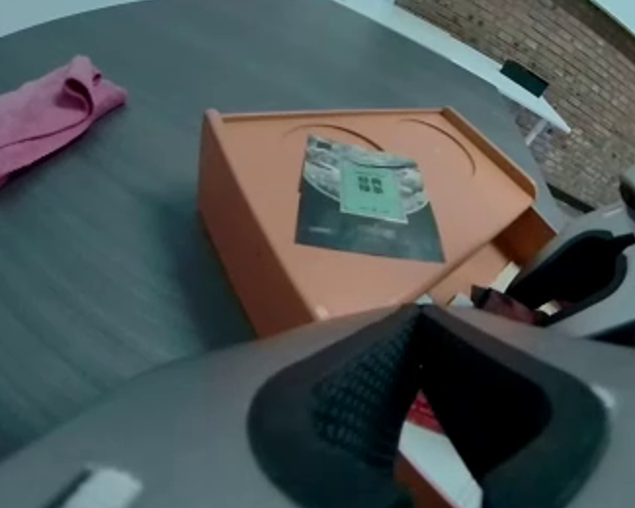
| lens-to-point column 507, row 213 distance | 19.2 cm |
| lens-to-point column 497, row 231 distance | 17.9 cm |
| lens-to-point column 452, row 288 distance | 21.6 cm |
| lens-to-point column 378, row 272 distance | 13.5 cm |
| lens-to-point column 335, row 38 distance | 51.7 cm |
